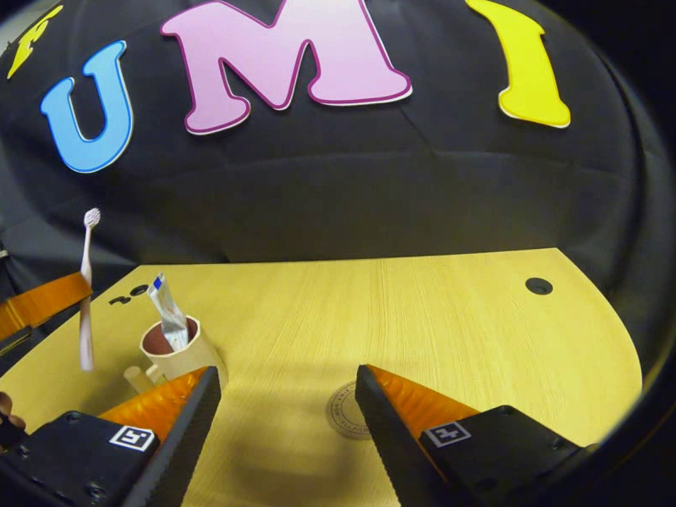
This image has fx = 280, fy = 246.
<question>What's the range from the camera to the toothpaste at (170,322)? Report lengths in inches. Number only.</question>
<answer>9.2</answer>
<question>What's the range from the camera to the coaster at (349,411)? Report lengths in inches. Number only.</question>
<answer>9.8</answer>
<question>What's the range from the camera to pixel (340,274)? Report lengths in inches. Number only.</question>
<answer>20.9</answer>
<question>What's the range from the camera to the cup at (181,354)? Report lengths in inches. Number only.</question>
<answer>8.8</answer>
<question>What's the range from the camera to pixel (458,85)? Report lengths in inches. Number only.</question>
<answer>12.7</answer>
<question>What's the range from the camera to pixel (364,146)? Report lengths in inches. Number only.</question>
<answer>15.8</answer>
